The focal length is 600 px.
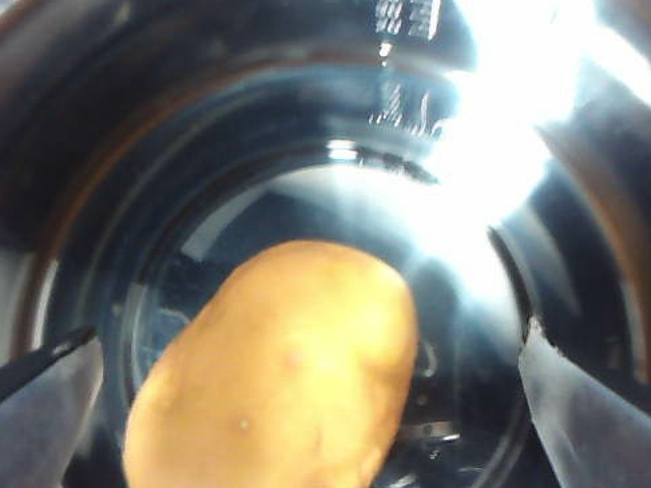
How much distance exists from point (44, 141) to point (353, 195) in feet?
0.353

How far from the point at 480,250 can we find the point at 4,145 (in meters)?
0.153

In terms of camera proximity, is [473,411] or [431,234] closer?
[473,411]

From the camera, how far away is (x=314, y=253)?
0.141 meters

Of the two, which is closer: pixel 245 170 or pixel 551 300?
pixel 551 300

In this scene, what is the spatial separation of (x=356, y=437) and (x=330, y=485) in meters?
0.011

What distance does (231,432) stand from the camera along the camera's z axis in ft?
0.424

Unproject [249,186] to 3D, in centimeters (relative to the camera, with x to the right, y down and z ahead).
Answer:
(-2.9, -2.2, 23.1)

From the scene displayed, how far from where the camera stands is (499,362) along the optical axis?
0.197 metres

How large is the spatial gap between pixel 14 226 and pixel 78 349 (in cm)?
8.1

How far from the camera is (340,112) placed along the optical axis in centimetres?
21.0

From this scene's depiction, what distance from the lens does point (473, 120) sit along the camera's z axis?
19.0 centimetres

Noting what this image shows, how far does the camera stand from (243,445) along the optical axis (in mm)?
128

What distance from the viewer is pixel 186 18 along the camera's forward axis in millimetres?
169

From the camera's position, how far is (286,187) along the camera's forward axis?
232 mm

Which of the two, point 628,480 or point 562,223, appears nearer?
point 628,480

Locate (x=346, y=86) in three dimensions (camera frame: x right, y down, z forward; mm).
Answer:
(7, -53, 200)

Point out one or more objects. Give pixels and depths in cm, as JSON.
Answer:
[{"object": "orange-brown potato", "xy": [289, 360], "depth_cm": 13.1}]
